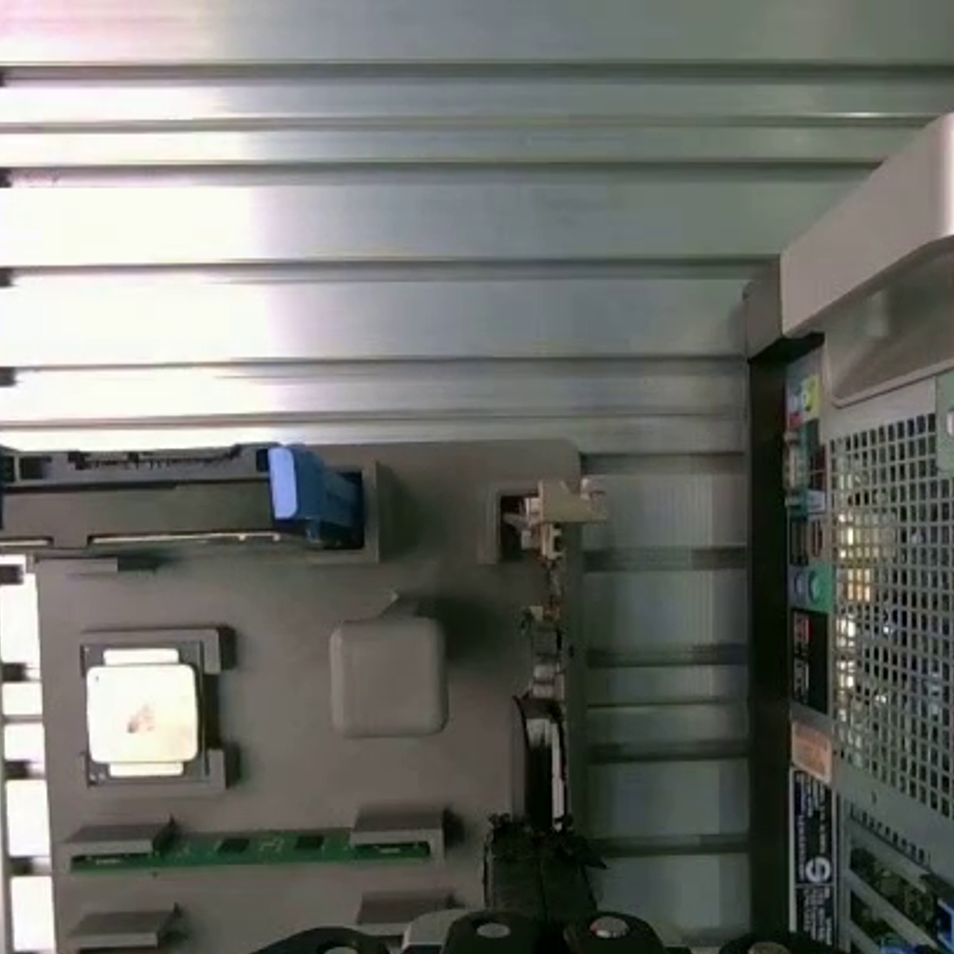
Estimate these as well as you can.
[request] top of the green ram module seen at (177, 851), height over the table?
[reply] 3.1cm
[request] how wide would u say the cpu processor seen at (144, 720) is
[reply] 4.1cm
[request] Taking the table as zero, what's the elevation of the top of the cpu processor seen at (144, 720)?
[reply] 2.1cm
